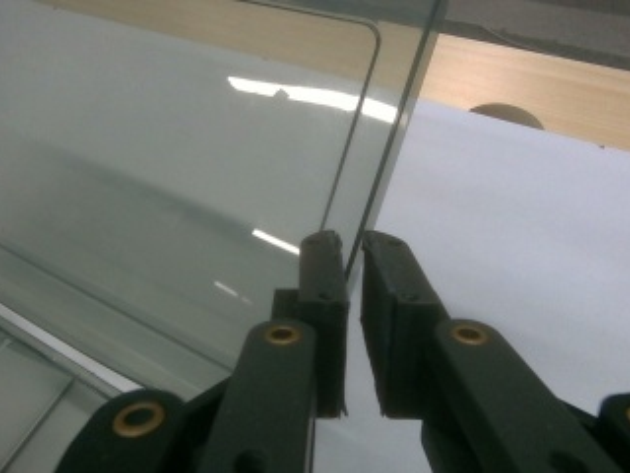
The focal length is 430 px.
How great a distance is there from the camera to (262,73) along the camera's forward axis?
273 mm

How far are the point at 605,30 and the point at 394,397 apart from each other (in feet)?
5.599

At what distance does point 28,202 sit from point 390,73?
23.6 cm

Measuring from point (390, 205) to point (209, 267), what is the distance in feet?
0.299

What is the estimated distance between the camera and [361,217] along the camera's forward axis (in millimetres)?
207

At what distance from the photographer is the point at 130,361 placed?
17.3 cm

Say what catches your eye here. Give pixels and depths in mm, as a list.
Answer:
- raised lid [150,148]: 241 mm

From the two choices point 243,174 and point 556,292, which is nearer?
point 556,292

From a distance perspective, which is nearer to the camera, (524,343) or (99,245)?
(524,343)

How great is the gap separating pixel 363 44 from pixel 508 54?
0.103 metres

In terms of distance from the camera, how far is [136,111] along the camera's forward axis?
0.852 feet

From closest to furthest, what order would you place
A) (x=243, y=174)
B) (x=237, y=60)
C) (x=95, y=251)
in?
(x=95, y=251)
(x=243, y=174)
(x=237, y=60)

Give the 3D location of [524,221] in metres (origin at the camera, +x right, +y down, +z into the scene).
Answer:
(0.098, -0.007, 0.200)

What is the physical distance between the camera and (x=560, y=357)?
165 mm

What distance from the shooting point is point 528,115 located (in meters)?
0.267

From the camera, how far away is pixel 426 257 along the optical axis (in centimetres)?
19.3

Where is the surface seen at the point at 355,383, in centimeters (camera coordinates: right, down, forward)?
(1.6, 5.7, 16.6)

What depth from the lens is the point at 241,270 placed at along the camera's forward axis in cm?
19.4
